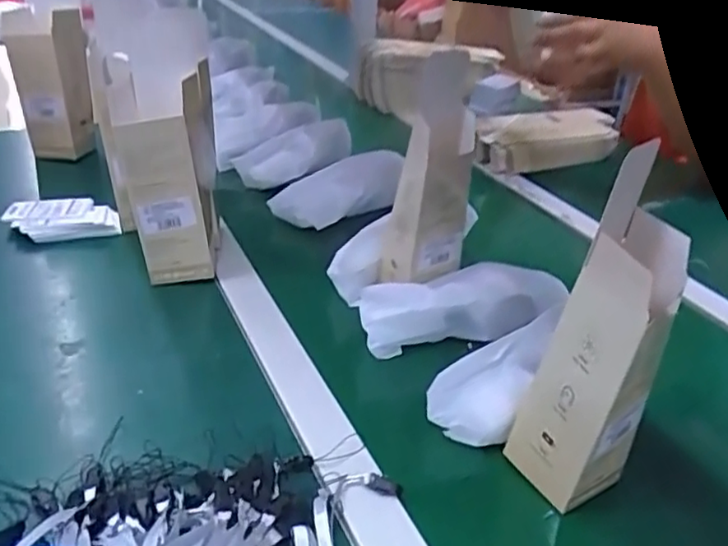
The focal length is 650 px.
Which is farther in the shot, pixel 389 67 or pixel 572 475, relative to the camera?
pixel 389 67

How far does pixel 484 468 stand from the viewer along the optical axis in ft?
1.630

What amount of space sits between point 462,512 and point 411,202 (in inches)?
11.06

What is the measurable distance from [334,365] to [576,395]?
332 millimetres

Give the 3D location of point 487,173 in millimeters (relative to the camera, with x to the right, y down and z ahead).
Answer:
(202, -164, 1070)

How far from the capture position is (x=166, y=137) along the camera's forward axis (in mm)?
651

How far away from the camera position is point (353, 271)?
2.172ft

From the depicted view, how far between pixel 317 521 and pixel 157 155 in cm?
45.2

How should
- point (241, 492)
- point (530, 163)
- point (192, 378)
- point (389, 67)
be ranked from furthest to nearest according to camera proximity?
point (389, 67), point (530, 163), point (192, 378), point (241, 492)

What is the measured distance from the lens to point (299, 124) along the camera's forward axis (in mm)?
1086

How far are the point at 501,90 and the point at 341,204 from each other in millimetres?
750

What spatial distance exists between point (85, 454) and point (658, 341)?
0.388 m

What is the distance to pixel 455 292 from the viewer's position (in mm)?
602

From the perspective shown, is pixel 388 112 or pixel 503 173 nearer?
pixel 503 173

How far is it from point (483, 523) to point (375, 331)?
0.181 metres

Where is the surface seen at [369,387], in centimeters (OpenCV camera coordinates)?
(0.6, 11.2, 63.7)

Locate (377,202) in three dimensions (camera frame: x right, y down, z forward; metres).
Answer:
(0.018, -0.094, 0.872)

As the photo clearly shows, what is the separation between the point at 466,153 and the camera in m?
0.620

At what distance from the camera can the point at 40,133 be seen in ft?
3.399

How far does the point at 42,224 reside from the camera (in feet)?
2.436

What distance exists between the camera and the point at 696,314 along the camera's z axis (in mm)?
1153

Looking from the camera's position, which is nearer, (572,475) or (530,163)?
(572,475)

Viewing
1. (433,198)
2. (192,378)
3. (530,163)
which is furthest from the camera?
(530,163)
